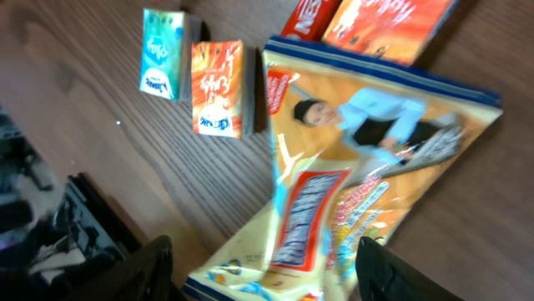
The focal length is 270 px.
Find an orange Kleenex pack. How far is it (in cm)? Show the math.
Position in the image: (223, 58)
Edge pixels: (223, 42), (223, 135)
Apparent size = 135 - 42 = 93 px
Real size ≈ 7.1 cm
Depth = focal length × real size / apparent size = 270 × 7.1 / 93 = 20.6 cm
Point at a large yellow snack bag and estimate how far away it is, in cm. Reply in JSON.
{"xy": [375, 122], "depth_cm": 14.6}
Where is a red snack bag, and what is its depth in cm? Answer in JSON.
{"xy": [306, 25], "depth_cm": 17.8}
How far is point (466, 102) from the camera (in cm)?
14.4
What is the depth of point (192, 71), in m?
0.224
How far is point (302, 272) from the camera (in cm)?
18.8
